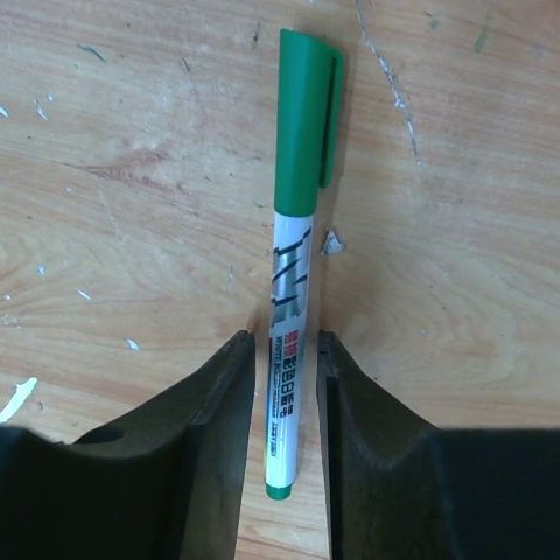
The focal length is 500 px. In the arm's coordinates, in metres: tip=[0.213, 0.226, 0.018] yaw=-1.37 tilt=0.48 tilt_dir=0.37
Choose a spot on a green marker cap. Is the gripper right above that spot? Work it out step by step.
Green marker cap: at (312, 61)
Where the gripper would land: (285, 342)
Error right in the image ≈ 0.008 m
Error up in the image ≈ 0.077 m
Image right, in the arm's axes = (cos(yaw), sin(yaw)) = (cos(-1.37), sin(-1.37)) = (0.199, -0.980)
Image up, in the arm's axes = (-sin(yaw), cos(yaw)) = (0.980, 0.199)
Move = error right * image right + error up * image up = 0.008 * (0.199, -0.980) + 0.077 * (0.980, 0.199) = (0.077, 0.007) m
Target = tip + move = (0.213, 0.226) + (0.077, 0.007) = (0.290, 0.233) m
Length of the move = sqrt(0.077^2 + 0.007^2) = 0.077 m
Lined up (within 0.02 m)? 0.077 >= 0.02, so no
